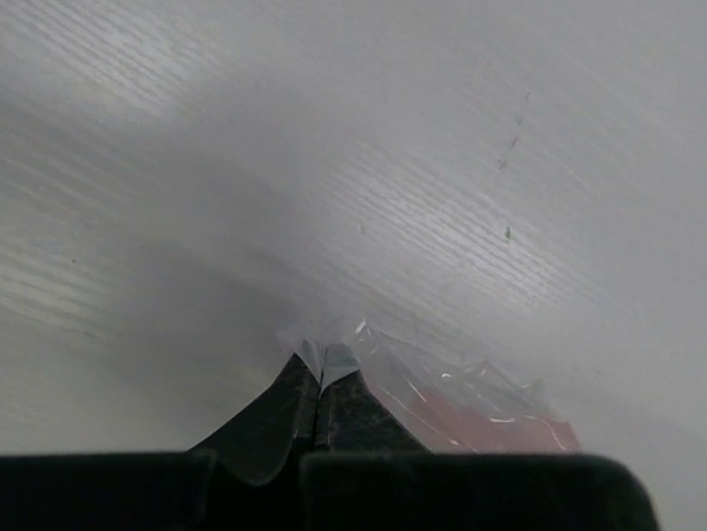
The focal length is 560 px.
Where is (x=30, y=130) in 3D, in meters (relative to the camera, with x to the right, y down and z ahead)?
(-0.081, -0.033, 0.138)

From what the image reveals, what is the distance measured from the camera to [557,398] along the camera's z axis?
0.197 m

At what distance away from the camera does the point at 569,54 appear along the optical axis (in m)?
0.169

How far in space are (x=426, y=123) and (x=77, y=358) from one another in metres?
0.120

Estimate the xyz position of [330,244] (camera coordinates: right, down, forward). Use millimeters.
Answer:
(-7, -6, 163)

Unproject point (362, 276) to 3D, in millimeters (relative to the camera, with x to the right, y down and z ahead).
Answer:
(3, 4, 168)

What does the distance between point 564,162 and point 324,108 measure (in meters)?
0.079

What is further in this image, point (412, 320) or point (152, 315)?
point (412, 320)

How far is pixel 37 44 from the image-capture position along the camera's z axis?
5.29 inches

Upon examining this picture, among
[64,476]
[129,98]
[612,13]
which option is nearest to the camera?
[64,476]

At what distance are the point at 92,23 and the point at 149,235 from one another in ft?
0.175

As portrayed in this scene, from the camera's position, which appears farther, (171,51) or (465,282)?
(465,282)

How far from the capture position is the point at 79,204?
0.473 feet

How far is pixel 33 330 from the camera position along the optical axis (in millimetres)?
148

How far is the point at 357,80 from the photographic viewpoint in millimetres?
155

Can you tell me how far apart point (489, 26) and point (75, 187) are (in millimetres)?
122

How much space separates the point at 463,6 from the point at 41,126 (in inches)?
4.59

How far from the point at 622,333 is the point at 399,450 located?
15.2cm

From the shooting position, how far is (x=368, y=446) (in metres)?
0.079

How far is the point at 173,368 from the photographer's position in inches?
6.29

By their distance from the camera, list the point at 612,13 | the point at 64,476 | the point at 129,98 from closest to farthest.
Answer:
the point at 64,476 < the point at 129,98 < the point at 612,13

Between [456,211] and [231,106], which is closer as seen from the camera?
[231,106]

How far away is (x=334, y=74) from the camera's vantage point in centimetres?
15.3
